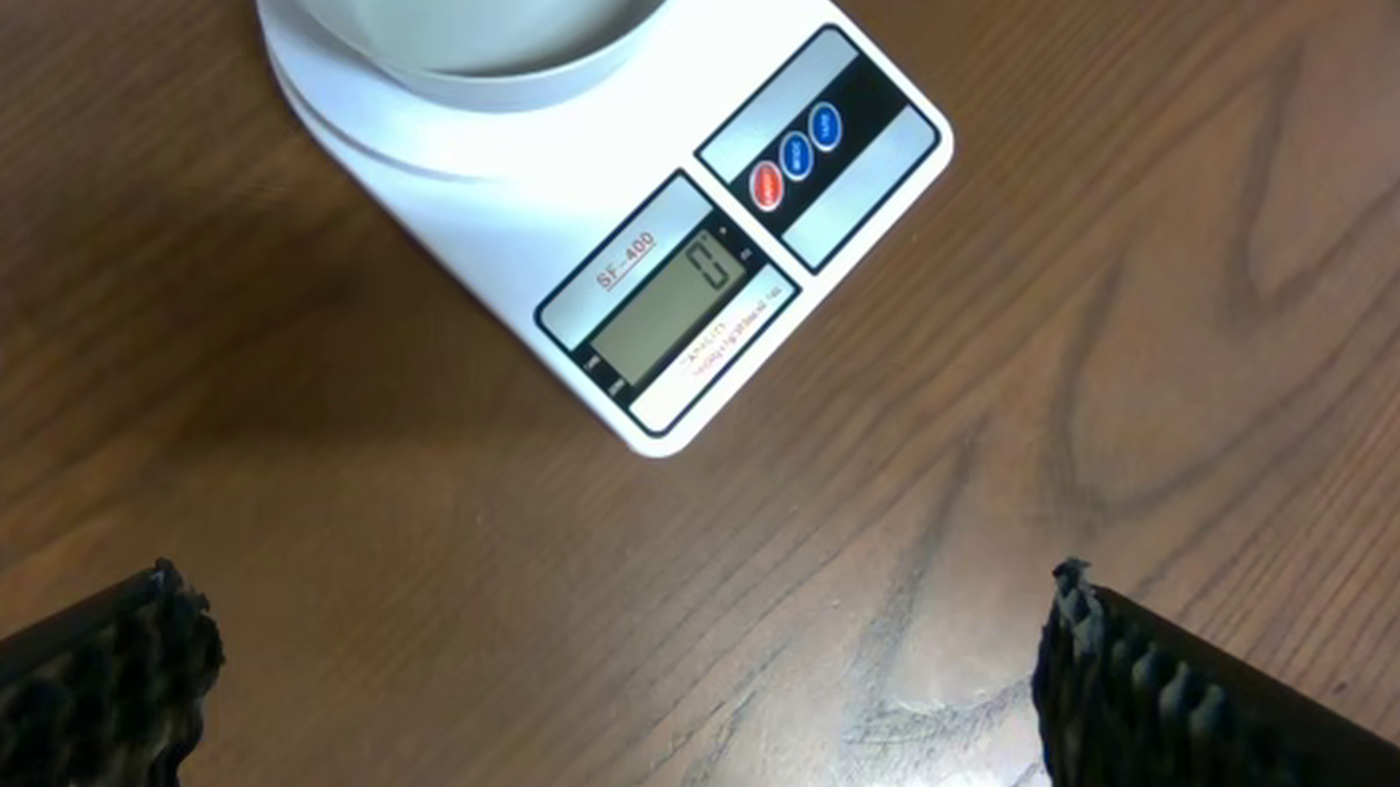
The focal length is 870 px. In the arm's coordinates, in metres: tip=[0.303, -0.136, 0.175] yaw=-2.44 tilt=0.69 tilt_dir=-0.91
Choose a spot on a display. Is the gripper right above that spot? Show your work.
Display: at (700, 274)
Where the gripper would land: (607, 564)
Offset right in the image ≈ 0.027 m
Offset up in the image ≈ 0.089 m
Image right, in the arm's axes = (cos(yaw), sin(yaw)) = (cos(-2.44), sin(-2.44)) = (-0.764, -0.645)
Image up, in the arm's axes = (-sin(yaw), cos(yaw)) = (0.645, -0.764)
Move = offset right * image right + offset up * image up = 0.027 * (-0.764, -0.645) + 0.089 * (0.645, -0.764) = (0.037, -0.085) m
New position = tip + move = (0.303, -0.136) + (0.037, -0.085) = (0.340, -0.221) m
Length of the move = sqrt(0.037^2 + (-0.085)^2) = 0.093 m
Lined up (within 0.02 m)? 0.093 >= 0.02, so no
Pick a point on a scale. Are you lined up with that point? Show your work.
Scale: at (654, 215)
Where the gripper would land: (607, 564)
Offset right in the image ≈ 0.012 m
Offset up in the image ≈ 0.106 m
Image right, in the arm's axes = (cos(yaw), sin(yaw)) = (cos(-2.44), sin(-2.44)) = (-0.764, -0.645)
Image up, in the arm's axes = (-sin(yaw), cos(yaw)) = (0.645, -0.764)
Move = offset right * image right + offset up * image up = 0.012 * (-0.764, -0.645) + 0.106 * (0.645, -0.764) = (0.059, -0.089) m
New position = tip + move = (0.303, -0.136) + (0.059, -0.089) = (0.362, -0.225) m
Length of the move = sqrt(0.059^2 + (-0.089)^2) = 0.107 m
Lined up (within 0.02 m)? 0.107 >= 0.02, so no
